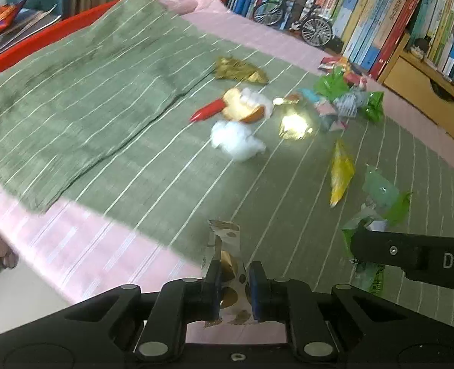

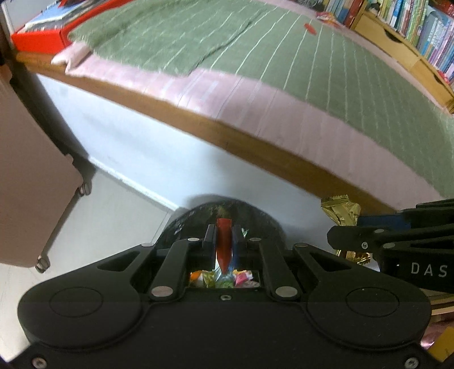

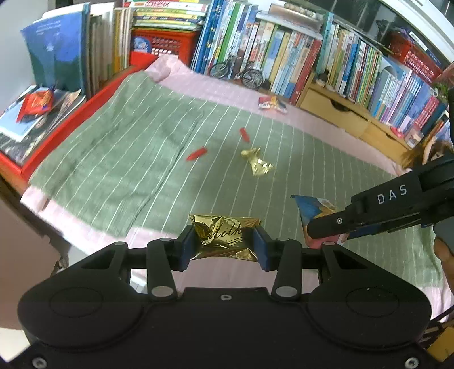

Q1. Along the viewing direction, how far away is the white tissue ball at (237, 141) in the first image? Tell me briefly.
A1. 26 cm, roughly.

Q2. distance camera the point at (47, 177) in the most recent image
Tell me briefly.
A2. It's 26 cm away.

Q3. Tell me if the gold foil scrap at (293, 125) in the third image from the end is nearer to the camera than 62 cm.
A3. yep

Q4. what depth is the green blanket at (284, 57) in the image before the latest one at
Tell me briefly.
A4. 27 cm or so.

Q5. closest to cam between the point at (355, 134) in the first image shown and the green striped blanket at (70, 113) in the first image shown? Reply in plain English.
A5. The green striped blanket at (70, 113) in the first image shown.

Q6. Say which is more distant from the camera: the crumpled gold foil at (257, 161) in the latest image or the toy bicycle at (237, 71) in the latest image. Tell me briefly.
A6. My answer is the toy bicycle.

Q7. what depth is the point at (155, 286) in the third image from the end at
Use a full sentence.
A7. The camera is 20 cm from the point at (155, 286) in the third image from the end.

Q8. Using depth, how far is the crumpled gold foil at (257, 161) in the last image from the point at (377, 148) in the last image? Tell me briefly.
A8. approx 54 cm

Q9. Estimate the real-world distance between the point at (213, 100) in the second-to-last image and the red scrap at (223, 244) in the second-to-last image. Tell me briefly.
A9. About 15 cm.

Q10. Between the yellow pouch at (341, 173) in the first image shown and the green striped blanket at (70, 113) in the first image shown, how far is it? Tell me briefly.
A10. Close to 30 cm.

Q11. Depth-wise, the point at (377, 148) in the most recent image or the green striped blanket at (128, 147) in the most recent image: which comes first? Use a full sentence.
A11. I'd say the green striped blanket at (128, 147) in the most recent image.

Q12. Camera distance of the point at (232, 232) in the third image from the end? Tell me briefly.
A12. Looks like 16 cm.

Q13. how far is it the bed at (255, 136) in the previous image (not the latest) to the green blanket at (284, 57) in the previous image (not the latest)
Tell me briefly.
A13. About 16 cm.

